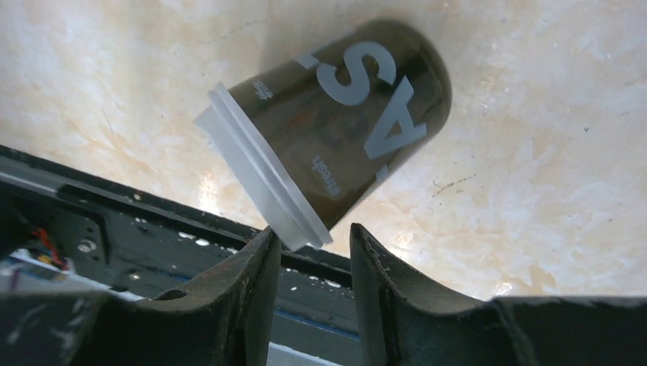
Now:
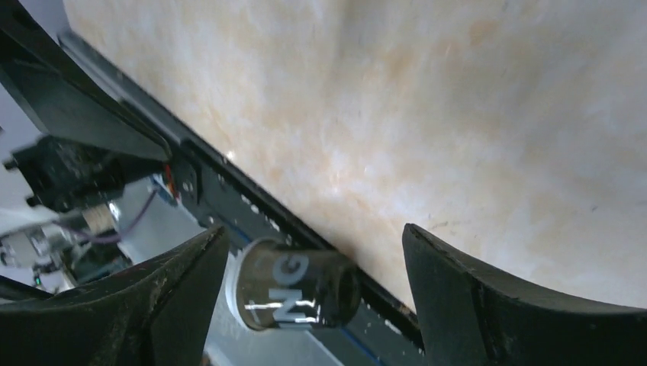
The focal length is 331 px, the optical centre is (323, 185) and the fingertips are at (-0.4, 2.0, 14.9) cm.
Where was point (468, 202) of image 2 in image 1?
[474, 156]
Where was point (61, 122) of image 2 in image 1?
out of view
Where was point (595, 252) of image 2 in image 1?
[588, 167]
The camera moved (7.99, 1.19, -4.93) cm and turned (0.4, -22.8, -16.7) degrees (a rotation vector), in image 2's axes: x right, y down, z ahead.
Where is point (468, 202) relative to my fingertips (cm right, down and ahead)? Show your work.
Match in image 1: (474, 156)
Lens distortion: small
Without the rotation = (474, 156) rotated by (-0.4, 22.8, 16.7) degrees = (683, 232)
Shift in x = 683 − 468 = 215 px
Pixels from centre = 683 − 323 = 360 px
Depth = (focal length × move right − pixels from centre × move ahead) ÷ shift = (331 × 7.99 − 360 × (-4.93)) ÷ 215 = (2644.69 − (-1774.8)) ÷ 215 = 4419.49 ÷ 215 = 20.6 cm
Right of the camera = (x − centre x) × depth ÷ focal length = (468 − 323) × 20.6 ÷ 331 = 9.0 cm
Down from the camera = (y − centre y) × depth ÷ focal length = (202 − 185) × 20.6 ÷ 331 = 1.1 cm
From the fingertips = (right, down, depth) − fingertips = (9.0, 1.1, 20.6) − (-0.4, 2.0, 14.9) = (9.4, -0.9, 5.7) cm
Between the fingers? no
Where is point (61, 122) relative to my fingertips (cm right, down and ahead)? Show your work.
Match in image 1: out of view, so can't triangulate
Depth by eye ≈ 16.8 cm
Right of the camera ≈ -13.5 cm
Down from the camera ≈ -3.2 cm
From the fingertips = (right, down, depth) − fingertips = (-13.5, -3.2, 16.8) − (-0.4, 2.0, 14.9) = (-13.1, -5.2, 1.9) cm
Between the fingers? no
